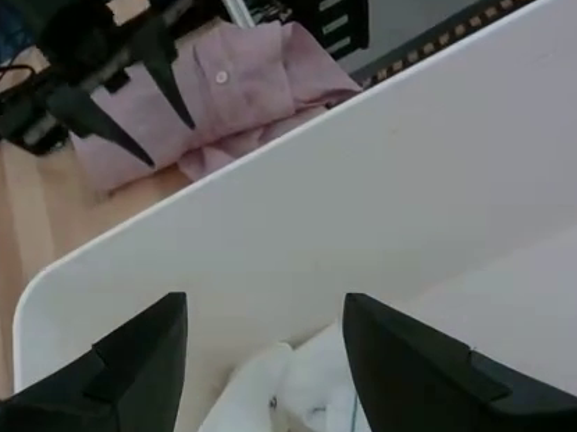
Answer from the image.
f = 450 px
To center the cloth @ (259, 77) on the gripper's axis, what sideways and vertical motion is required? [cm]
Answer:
2.0 cm to the right and 5.2 cm up.
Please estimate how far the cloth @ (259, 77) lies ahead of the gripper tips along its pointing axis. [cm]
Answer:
39.3 cm.
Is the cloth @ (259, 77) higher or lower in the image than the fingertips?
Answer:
Higher.
